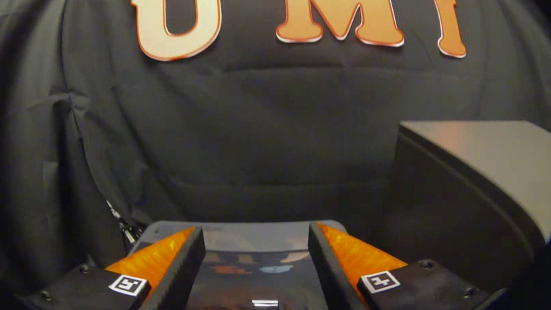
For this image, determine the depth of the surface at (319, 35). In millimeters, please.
About 490 mm from the camera.
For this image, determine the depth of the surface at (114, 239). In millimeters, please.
About 742 mm from the camera.
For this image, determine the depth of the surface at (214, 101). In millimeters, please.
About 594 mm from the camera.
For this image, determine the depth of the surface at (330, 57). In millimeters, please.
About 520 mm from the camera.
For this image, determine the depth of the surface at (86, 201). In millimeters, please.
About 601 mm from the camera.
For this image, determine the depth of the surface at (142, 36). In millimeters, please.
About 498 mm from the camera.
